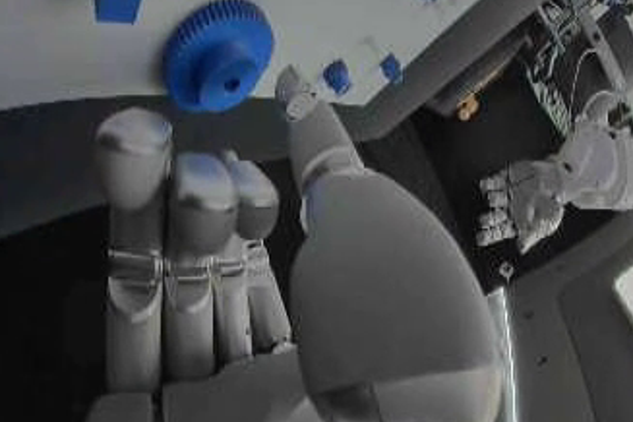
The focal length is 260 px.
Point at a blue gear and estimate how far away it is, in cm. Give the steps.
Pixel: (215, 55)
Edges: (219, 0), (219, 111)
Size in pixels = 111 − 0 = 111 px
Real size ≈ 4.7 cm
Distance = focal length × real size / size in pixels = 260 × 4.7 / 111 = 11.0 cm
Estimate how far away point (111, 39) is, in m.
0.084
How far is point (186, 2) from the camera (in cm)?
9.4
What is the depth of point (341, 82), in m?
0.210
